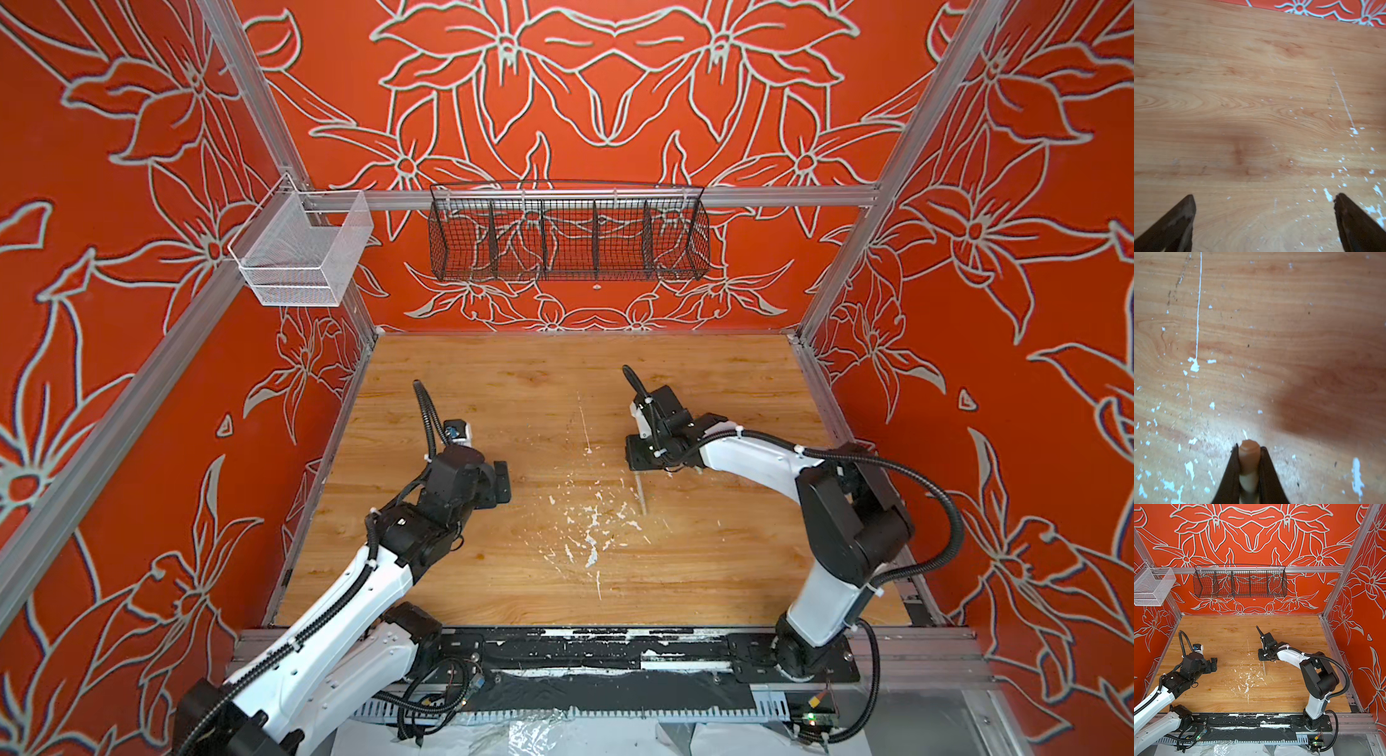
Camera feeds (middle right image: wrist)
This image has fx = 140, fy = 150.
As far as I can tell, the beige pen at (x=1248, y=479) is 0.081 m from the camera.
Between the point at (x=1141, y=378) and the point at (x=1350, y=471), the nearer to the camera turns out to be the point at (x=1350, y=471).
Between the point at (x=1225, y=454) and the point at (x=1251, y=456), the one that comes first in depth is the point at (x=1251, y=456).
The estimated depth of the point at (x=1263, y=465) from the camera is 0.077 m.
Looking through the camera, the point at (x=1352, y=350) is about 0.120 m away.
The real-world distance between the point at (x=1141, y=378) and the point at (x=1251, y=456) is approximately 0.167 m.
